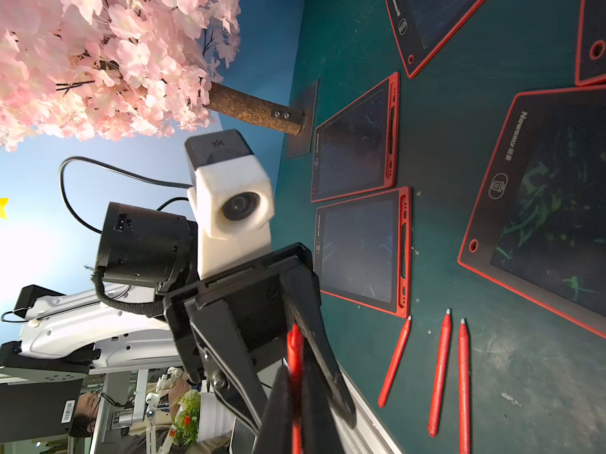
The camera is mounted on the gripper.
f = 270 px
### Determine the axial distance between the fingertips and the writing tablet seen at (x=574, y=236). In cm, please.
Around 10.6 cm forward.

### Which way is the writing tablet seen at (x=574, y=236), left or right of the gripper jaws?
The answer is right.

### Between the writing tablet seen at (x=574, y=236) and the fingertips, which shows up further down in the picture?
In the picture, the fingertips appear further down.

